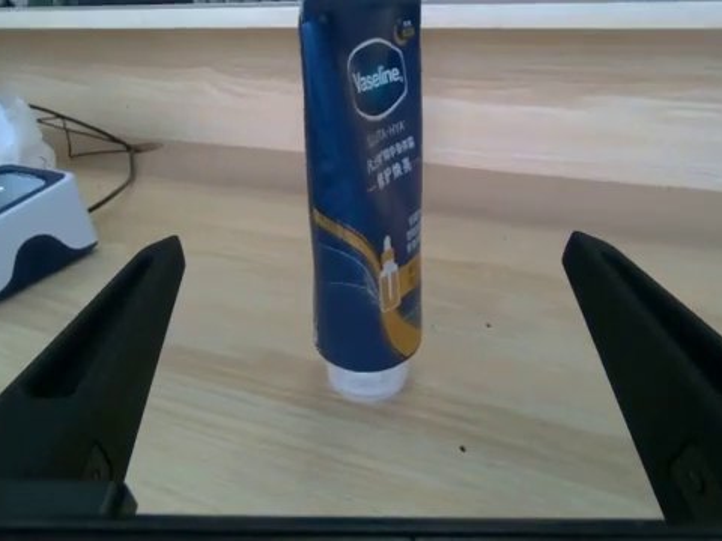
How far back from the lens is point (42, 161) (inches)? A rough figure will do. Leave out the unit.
21
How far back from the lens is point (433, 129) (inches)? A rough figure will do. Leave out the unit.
22
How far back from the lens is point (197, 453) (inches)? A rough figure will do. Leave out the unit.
10
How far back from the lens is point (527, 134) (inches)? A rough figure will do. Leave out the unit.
20
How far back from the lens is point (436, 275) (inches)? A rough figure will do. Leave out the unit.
15
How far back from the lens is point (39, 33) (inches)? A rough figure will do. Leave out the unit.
27
